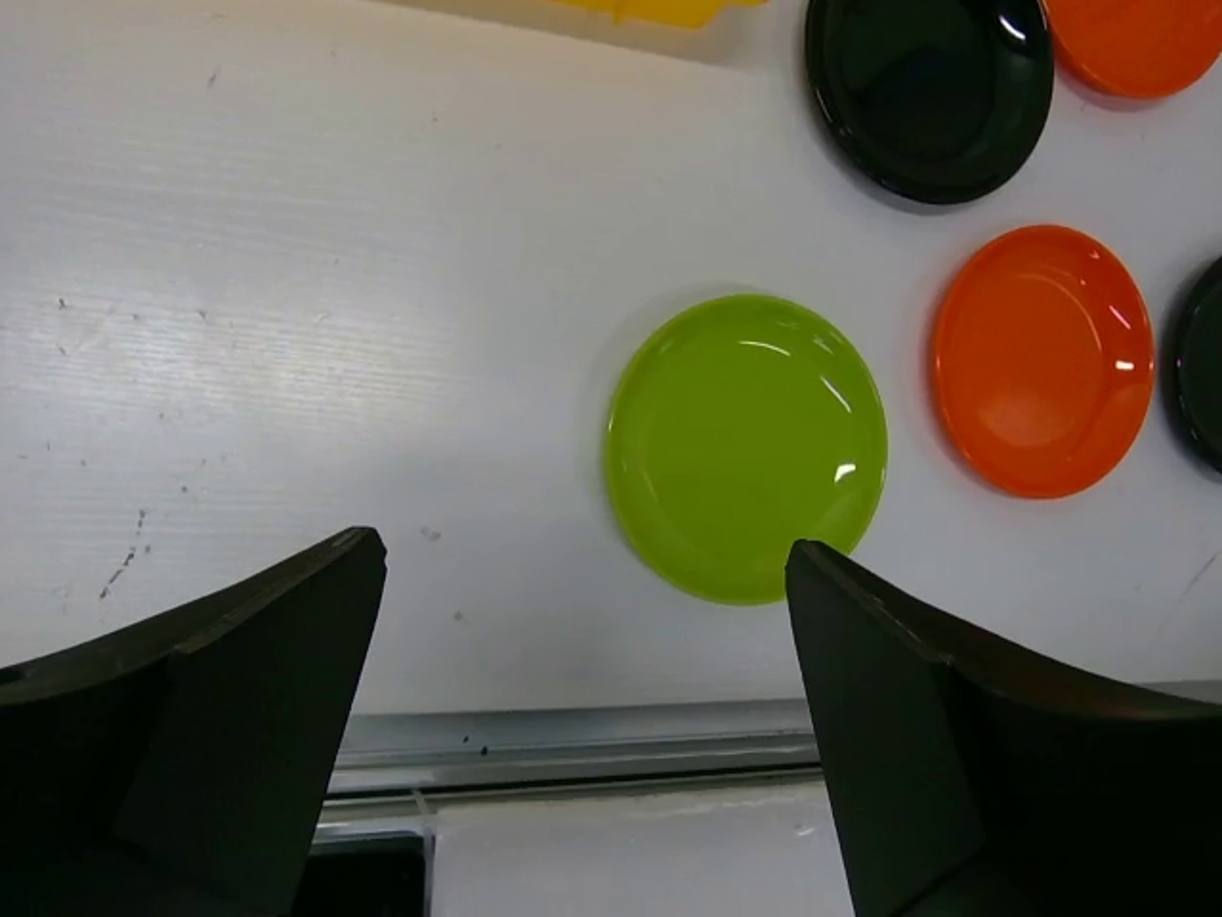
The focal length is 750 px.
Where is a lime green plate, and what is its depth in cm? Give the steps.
Pixel: (745, 447)
Edges: (625, 528), (864, 364)
Size in pixels = √((864 − 625)² + (528 − 364)²) = 290 px
True size ≈ 15.0 cm
Distance = focal length × true size / size in pixels = 750 × 15.0 / 290 = 38.8 cm
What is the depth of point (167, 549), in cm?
31.0
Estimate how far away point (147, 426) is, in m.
0.306
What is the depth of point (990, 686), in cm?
7.4
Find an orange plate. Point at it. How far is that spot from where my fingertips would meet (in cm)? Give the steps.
Where the fingertips would meet: at (580, 549), depth ≈ 14.9 cm
Orange plate: at (1041, 333), depth ≈ 42.1 cm
Ahead = object depth − fingertip depth = 42.1 − 14.9 = 27.2 cm
Right of the fingertips ≈ 25.0 cm
Down from the fingertips ≈ -9.2 cm
Total distance = √(ahead² + right² + down²) = √(27.2² + 25.0² + (-9.2)²) = 38.1 cm
